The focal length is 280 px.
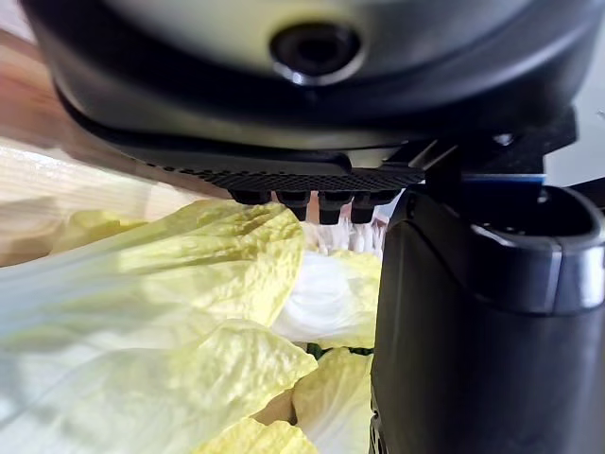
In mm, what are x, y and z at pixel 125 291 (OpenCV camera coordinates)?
(-83, 22, 124)

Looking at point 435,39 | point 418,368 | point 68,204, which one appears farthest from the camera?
point 68,204

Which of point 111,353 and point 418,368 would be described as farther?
point 111,353

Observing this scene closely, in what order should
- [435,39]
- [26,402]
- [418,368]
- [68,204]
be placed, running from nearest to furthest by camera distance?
[435,39] → [418,368] → [26,402] → [68,204]

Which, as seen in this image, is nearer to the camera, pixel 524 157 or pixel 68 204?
pixel 524 157

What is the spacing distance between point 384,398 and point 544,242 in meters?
0.06

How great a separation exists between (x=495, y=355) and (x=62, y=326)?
5.63 inches

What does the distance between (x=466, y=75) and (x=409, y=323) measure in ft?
0.15

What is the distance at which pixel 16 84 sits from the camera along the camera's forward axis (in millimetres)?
122

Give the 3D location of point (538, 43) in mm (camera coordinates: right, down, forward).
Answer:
(29, -26, 36)

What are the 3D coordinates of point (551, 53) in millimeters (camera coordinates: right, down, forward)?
(32, -25, 37)

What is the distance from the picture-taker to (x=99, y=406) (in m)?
0.10

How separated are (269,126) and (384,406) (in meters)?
0.08

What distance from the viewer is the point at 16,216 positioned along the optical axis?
135mm

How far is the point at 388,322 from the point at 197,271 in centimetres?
9.8

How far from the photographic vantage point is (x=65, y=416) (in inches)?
3.83

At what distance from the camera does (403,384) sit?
6.4 cm

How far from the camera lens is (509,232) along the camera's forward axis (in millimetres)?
46

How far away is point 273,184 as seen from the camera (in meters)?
0.08

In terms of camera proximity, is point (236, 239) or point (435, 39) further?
point (236, 239)

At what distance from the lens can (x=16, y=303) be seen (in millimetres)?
107

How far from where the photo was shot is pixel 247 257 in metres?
0.15

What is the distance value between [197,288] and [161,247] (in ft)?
0.09
